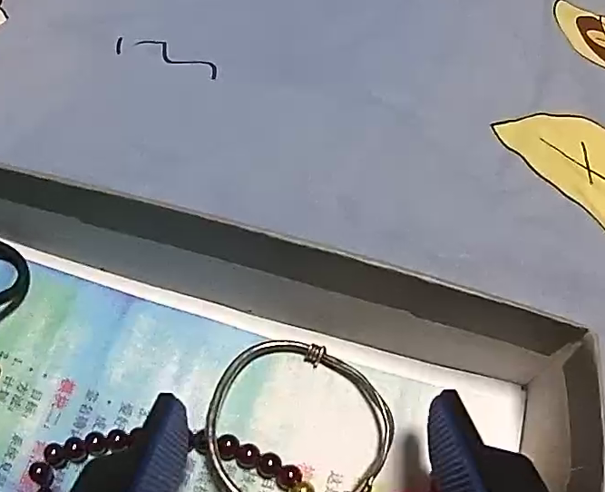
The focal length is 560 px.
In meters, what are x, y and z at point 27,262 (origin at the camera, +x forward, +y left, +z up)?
(0.155, 0.083, -0.004)

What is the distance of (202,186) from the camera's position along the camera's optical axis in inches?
6.92

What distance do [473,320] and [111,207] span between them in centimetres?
9.3

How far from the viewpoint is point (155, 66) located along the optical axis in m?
0.21

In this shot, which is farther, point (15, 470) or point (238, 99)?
point (238, 99)

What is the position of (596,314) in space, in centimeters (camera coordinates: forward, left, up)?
(16.0, -9.4, -2.1)

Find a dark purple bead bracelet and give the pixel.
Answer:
[93, 442]

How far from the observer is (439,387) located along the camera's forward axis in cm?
14.0

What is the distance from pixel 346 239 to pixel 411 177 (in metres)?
0.04

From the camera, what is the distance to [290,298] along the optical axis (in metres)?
0.14

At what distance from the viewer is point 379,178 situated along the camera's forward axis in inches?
7.24

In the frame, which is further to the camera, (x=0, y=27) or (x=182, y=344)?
(x=0, y=27)

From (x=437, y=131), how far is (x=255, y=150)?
6.8 cm

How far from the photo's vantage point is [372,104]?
206 mm

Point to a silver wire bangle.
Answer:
(306, 434)

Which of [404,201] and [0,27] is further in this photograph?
[0,27]

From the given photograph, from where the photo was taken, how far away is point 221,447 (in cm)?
12.9

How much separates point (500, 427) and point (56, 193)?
0.13 meters

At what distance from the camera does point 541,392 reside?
0.422ft
